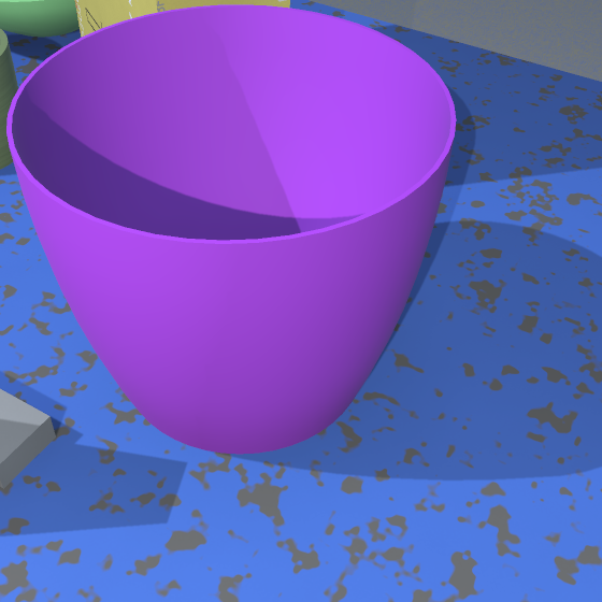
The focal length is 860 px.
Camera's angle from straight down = 46°
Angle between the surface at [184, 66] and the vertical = 4°
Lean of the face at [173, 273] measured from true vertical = 2°
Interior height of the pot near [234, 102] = 99 millimeters
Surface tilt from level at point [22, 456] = 90°
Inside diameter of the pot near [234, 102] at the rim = 123 millimeters
